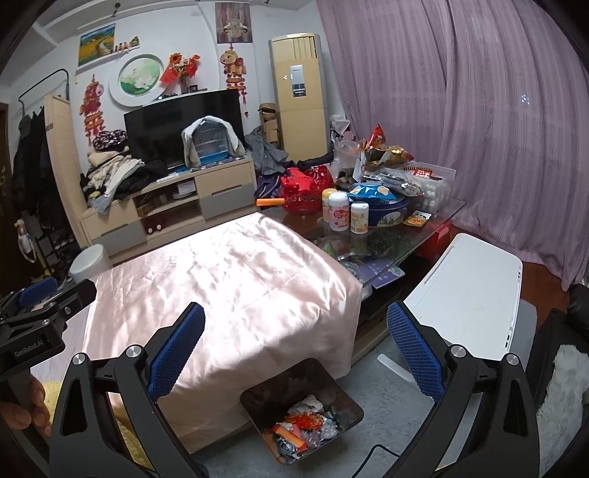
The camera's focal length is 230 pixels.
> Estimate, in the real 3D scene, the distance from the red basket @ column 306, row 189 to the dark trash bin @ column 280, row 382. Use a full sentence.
Between the red basket @ column 306, row 189 and the dark trash bin @ column 280, row 382, the distance is 57.1 cm.
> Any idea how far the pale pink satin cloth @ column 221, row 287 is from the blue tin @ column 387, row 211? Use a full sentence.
Measured in 3D, the distance from the pale pink satin cloth @ column 221, row 287 to the blue tin @ column 387, row 211 is 49.1 cm.
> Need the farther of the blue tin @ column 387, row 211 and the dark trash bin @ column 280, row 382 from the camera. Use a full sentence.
Comparing the blue tin @ column 387, row 211 with the dark trash bin @ column 280, row 382, the object at greater depth is the blue tin.
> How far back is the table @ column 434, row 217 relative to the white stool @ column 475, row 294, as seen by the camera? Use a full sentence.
The camera's distance to the table @ column 434, row 217 is greater than its distance to the white stool @ column 475, row 294 by 18.1 cm.
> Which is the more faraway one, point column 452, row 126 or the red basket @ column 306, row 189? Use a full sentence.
Of the pair point column 452, row 126 and the red basket @ column 306, row 189, the one farther out is point column 452, row 126.
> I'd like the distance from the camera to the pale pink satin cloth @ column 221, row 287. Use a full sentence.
The depth at the pale pink satin cloth @ column 221, row 287 is 47.2 cm.
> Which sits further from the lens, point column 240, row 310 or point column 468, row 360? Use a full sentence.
Out of point column 468, row 360 and point column 240, row 310, the one further from the camera is point column 240, row 310.
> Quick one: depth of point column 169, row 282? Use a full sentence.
The z-distance from the camera to point column 169, row 282 is 49.9 cm.
